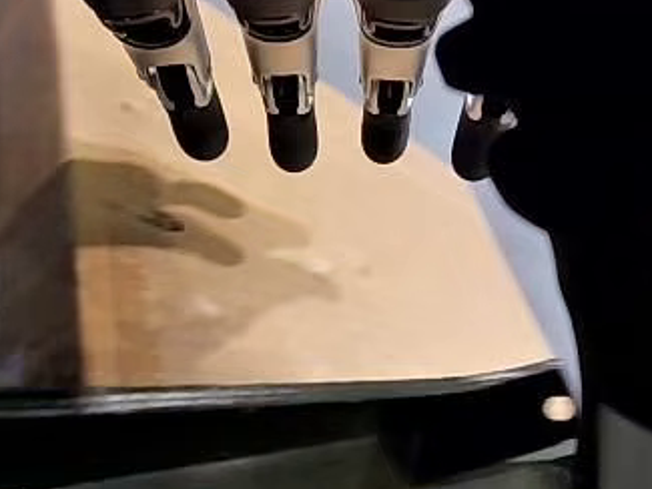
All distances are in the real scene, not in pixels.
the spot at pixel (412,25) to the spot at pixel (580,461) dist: 9 centimetres
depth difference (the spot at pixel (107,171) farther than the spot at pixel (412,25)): 5 centimetres
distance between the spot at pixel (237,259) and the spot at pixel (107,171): 5 centimetres
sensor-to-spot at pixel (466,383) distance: 16 centimetres
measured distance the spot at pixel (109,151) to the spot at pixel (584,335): 16 centimetres
